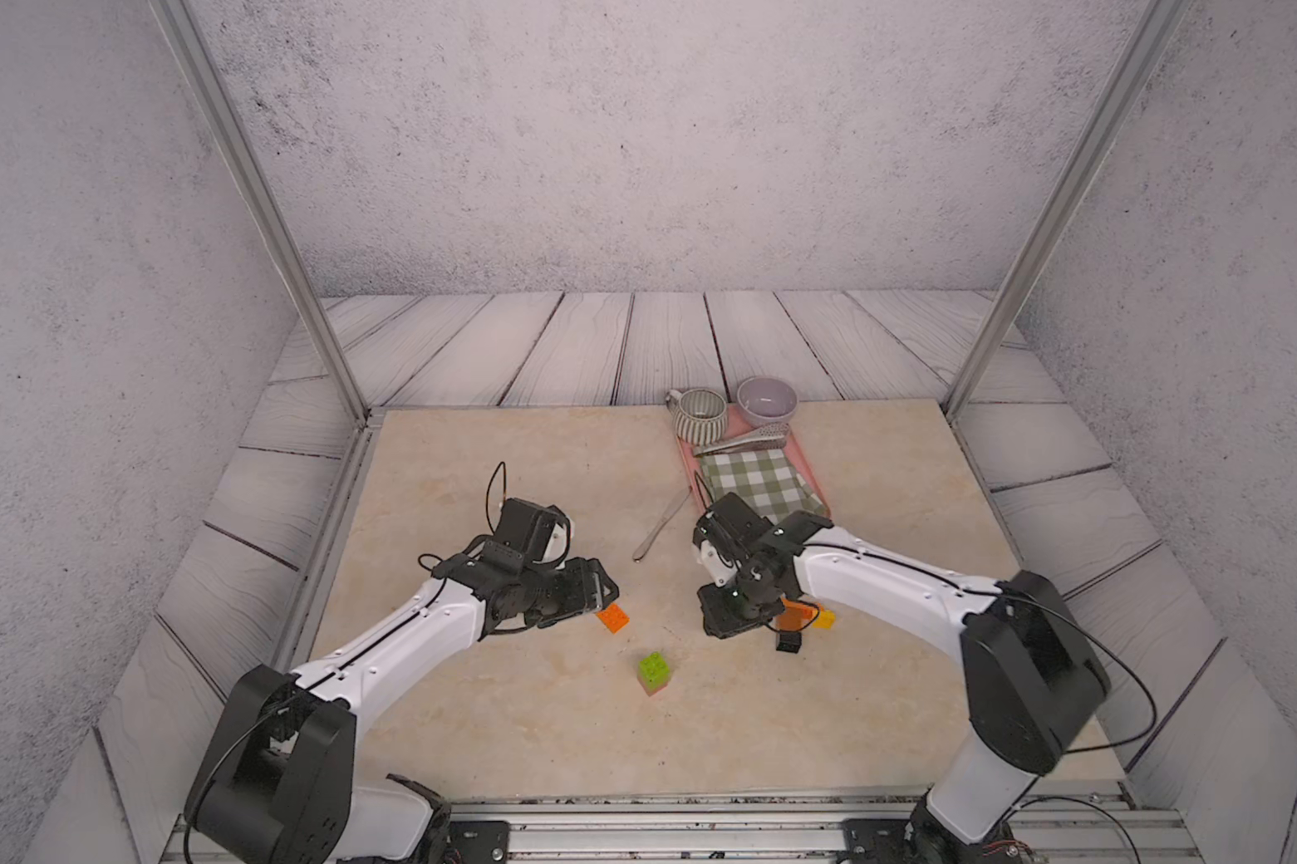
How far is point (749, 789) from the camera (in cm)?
80.0
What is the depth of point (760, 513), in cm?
106.1
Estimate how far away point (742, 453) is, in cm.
114.2
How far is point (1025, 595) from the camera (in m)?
0.484
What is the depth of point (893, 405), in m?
1.253
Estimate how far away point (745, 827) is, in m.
0.778
